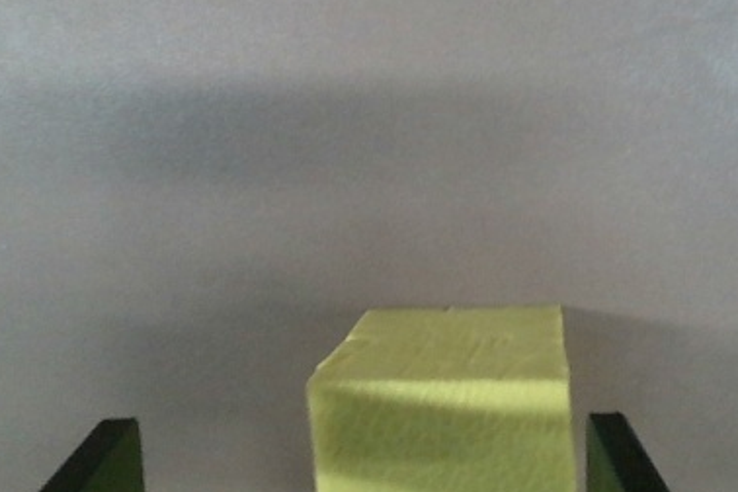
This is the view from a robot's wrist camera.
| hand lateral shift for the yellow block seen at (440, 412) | Right: 0.6 inches. |
